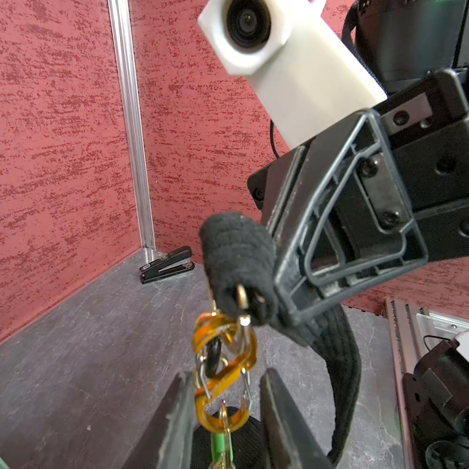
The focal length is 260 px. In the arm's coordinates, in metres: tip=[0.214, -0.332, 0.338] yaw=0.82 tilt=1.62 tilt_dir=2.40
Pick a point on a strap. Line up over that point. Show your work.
Strap: pixel (236, 260)
Where the gripper would land: (225, 445)
Error right in the image ≈ 0.001 m
Error up in the image ≈ -0.014 m, ignoring height (the point only appears above the landing spot because of the viewpoint)
Image right, in the arm's axes = (cos(yaw), sin(yaw)) = (cos(0.82), sin(0.82)) = (0.682, 0.731)
Image up, in the arm's axes = (-sin(yaw), cos(yaw)) = (-0.731, 0.682)
Move = error right × image right + error up × image up = 0.001 × (0.682, 0.731) + (-0.014) × (-0.731, 0.682) = (0.011, -0.009) m
Target = tip + move = (0.214, -0.332) + (0.011, -0.009) = (0.225, -0.341) m
Length of the move = √(0.011² + (-0.009)²) = 0.014 m
Lined up already (within 0.02 m)? 0.014 < 0.02, so yes
